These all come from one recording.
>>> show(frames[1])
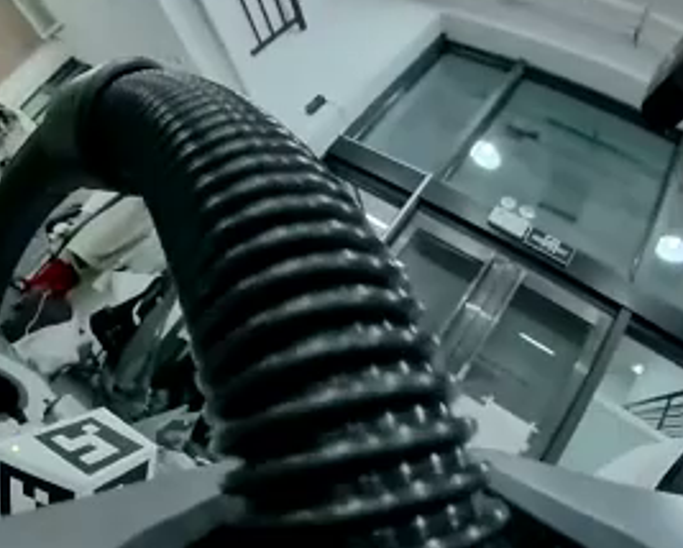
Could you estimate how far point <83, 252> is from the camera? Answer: Around 2.48 metres.
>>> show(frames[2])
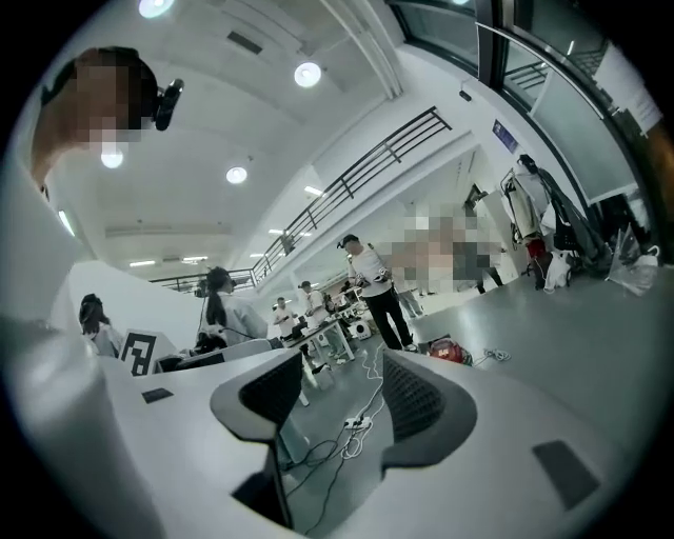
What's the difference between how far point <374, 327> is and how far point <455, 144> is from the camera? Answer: About 1.52 metres.
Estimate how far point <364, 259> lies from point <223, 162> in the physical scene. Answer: 5.04 metres or so.
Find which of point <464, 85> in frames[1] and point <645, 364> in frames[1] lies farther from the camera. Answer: point <464, 85> in frames[1]
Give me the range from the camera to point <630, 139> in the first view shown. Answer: The depth is 2.85 metres.
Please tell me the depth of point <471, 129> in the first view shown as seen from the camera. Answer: Close to 3.13 metres.
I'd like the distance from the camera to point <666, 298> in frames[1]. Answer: 2.30 metres.
